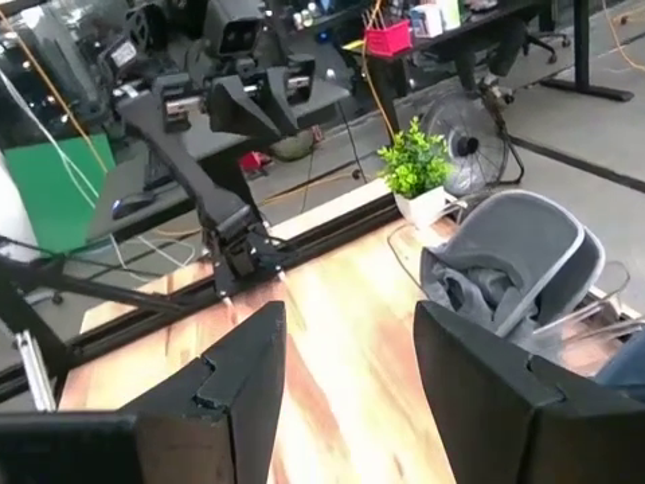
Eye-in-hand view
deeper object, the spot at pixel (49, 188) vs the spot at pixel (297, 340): The spot at pixel (49, 188)
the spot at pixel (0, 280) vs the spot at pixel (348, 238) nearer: The spot at pixel (0, 280)
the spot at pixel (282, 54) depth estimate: 48 centimeters
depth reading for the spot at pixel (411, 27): 234 centimeters
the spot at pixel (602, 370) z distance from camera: 34 centimeters
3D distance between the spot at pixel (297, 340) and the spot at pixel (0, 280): 46 centimeters
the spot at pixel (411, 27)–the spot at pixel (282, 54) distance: 215 centimeters
